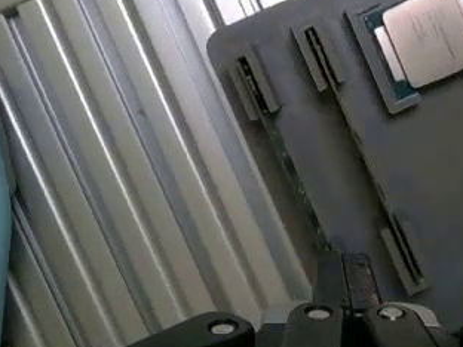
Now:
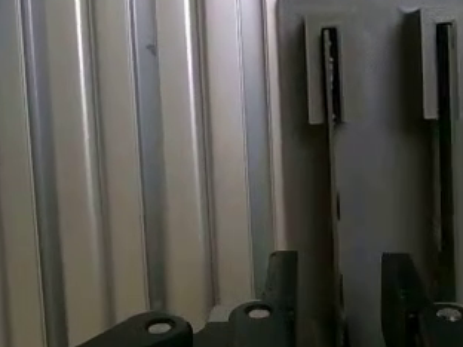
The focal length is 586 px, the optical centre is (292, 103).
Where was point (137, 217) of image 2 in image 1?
[173, 223]
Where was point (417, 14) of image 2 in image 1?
[291, 29]
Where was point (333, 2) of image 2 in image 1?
[242, 39]
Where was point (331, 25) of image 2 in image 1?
[241, 56]
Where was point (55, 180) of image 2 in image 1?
[112, 220]
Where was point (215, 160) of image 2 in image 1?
[209, 168]
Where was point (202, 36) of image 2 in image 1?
[170, 92]
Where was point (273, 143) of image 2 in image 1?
[241, 142]
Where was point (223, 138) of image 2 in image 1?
[208, 152]
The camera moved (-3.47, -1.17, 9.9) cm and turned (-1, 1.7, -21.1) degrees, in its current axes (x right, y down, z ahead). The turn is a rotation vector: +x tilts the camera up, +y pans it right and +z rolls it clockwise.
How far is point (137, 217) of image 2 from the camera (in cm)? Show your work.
Match in image 1: (173, 223)
Lens distortion: small
Corrected for the turn = (173, 223) rotated by (1, -1.7, 21.1) degrees = (122, 159)
Parallax in y = 159 - 217 = -58 px
Pixels from centre = 159 - 103 = 56 px
Depth = (focal length * move down - pixels from centre * move ahead) / parallax = (586 * (-1.17) - 56 * 9.9) / (-58) = (-685.62 - 554.4) / (-58) = -1240.02 / (-58) = 21.4 cm
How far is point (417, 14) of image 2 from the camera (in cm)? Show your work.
Match in image 1: (291, 29)
Lens distortion: small
Corrected for the turn = (291, 29) rotated by (1, -1.7, 21.1) degrees = (303, 20)
Parallax in x = 303 - 417 = -114 px
Pixels from centre = 303 - 292 = 11 px
Depth = (focal length * move right - pixels from centre * move ahead) / parallax = (586 * (-3.47) - 11 * 9.9) / (-114) = (-2033.42 - 108.9) / (-114) = -2142.32 / (-114) = 18.8 cm
